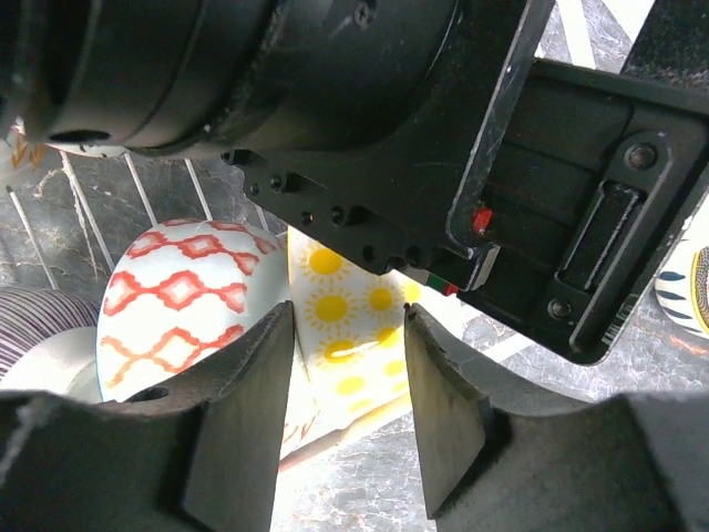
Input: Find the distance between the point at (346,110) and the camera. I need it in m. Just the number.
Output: 0.065
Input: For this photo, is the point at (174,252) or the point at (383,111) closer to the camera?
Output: point at (383,111)
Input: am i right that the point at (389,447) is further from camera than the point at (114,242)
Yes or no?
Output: Yes
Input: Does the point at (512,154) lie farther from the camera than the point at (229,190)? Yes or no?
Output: No
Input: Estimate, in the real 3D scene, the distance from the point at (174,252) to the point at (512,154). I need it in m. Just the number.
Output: 0.118
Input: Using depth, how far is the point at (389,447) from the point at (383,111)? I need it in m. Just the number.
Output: 0.288
